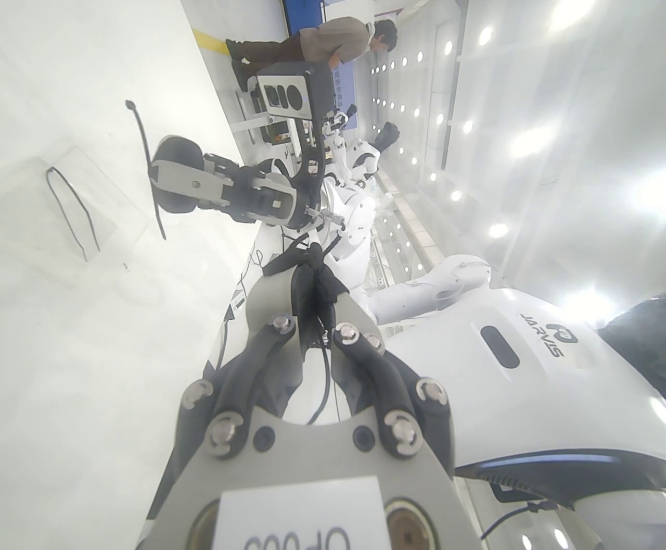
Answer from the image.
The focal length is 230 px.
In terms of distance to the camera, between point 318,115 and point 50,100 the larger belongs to point 50,100.
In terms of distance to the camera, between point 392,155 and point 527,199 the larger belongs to point 392,155.
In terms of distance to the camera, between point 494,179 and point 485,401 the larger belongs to point 494,179.
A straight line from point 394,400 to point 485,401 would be 35.5cm long.
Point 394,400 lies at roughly 6.5cm from the camera.
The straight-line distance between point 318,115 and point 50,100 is 28.0cm.
